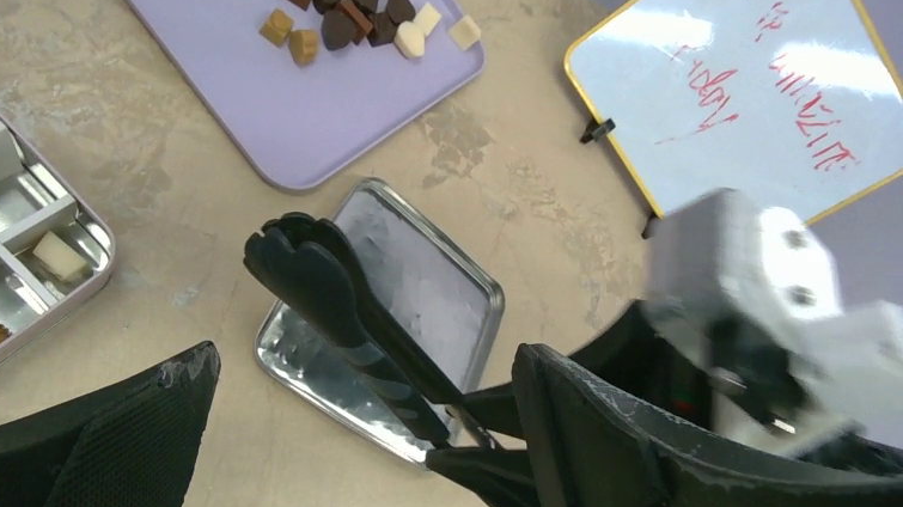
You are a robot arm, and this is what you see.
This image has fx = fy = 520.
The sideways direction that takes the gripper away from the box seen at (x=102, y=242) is right.
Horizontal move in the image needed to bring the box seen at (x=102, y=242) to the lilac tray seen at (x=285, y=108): right.
